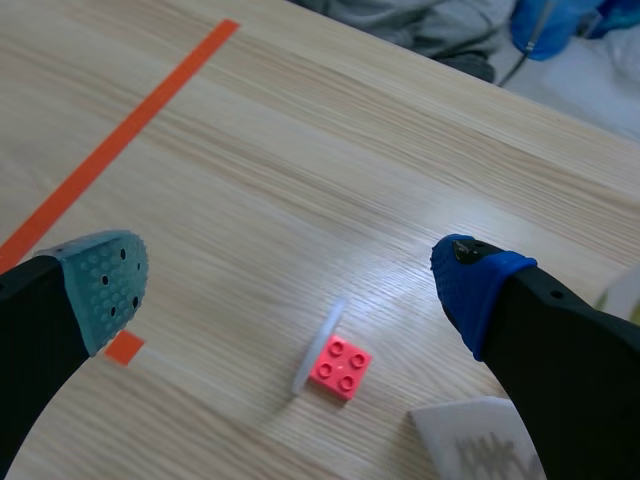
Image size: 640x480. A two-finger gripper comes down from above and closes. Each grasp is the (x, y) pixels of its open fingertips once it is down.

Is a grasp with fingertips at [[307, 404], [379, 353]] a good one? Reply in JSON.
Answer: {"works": true}

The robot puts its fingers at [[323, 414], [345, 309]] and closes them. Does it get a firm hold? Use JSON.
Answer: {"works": true}

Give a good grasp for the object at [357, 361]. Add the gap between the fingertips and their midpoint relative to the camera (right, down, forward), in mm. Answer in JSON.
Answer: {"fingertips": [[303, 323], [373, 390]], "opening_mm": 67, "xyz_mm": [8, 84, 277]}

